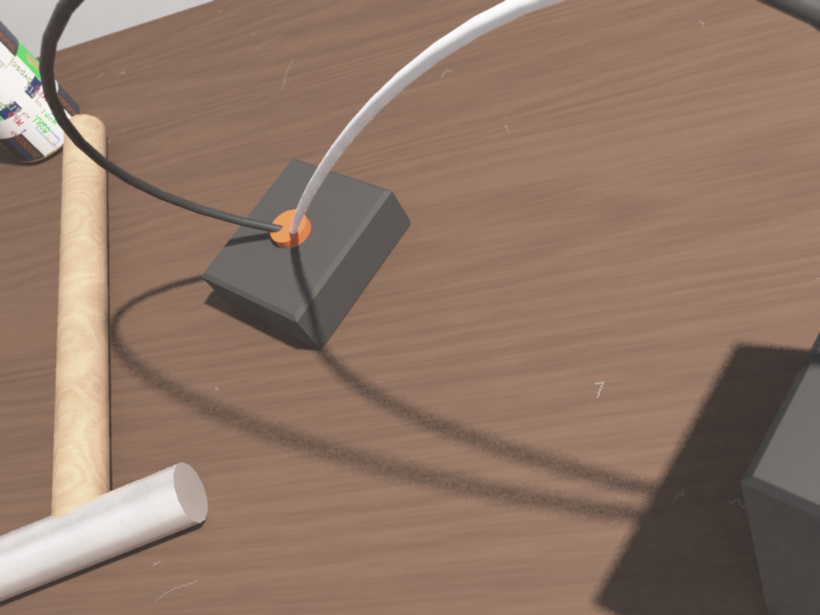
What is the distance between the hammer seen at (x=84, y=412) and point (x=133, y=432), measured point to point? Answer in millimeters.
25 mm
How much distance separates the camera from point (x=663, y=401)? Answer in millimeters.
348 mm
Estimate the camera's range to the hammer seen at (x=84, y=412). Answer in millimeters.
424 mm
